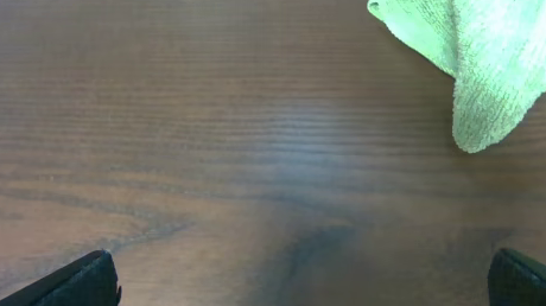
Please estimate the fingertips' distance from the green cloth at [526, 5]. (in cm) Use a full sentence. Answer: The gap from the gripper tips to the green cloth at [526, 5] is around 17.5 cm.
